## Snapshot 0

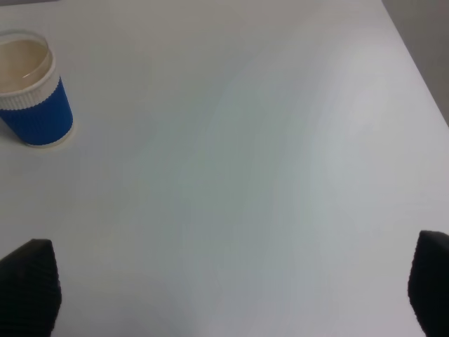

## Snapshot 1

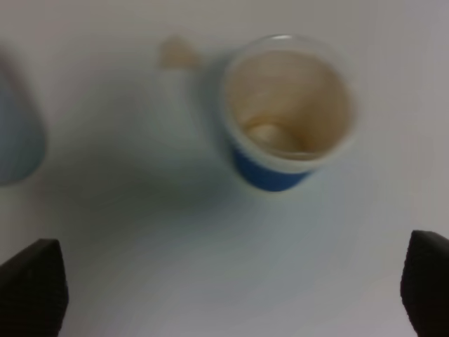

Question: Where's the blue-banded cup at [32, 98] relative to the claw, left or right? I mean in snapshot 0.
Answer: left

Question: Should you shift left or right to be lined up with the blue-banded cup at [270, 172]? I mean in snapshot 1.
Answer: right

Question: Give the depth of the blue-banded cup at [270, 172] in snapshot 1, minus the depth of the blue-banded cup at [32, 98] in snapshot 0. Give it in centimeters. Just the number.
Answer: -12.8

